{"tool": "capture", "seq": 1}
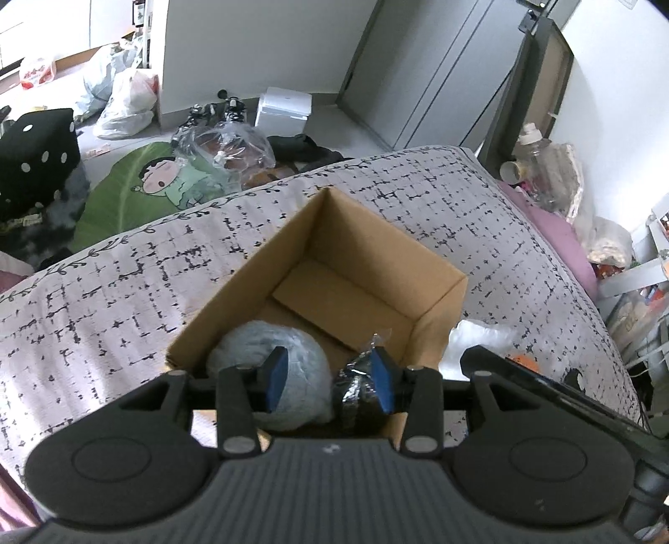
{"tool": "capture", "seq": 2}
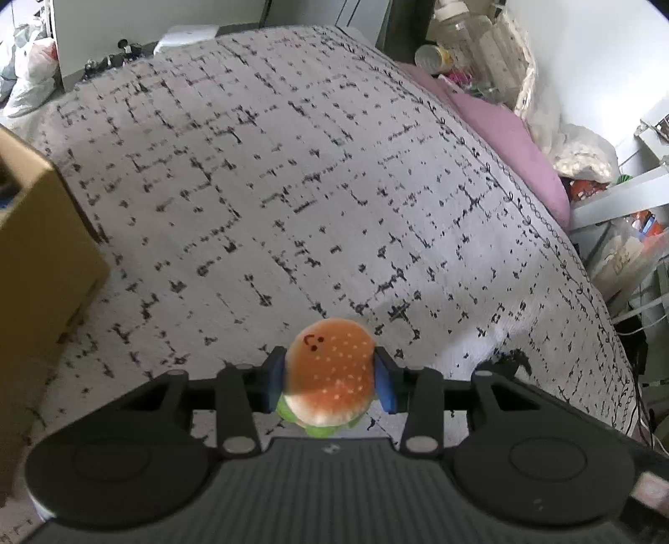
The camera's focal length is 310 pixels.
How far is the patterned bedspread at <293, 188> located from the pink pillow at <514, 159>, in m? Approximately 0.337 metres
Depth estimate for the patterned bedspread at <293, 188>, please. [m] Approximately 0.219 metres
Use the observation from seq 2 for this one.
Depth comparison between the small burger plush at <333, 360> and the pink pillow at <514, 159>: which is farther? The pink pillow
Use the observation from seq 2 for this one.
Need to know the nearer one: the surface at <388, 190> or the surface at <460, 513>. The surface at <460, 513>
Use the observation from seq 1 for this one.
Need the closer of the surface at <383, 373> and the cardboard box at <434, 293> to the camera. The surface at <383, 373>
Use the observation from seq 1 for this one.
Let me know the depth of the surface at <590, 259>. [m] Approximately 0.582 metres
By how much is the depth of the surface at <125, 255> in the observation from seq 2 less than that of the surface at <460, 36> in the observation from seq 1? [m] 0.661 metres
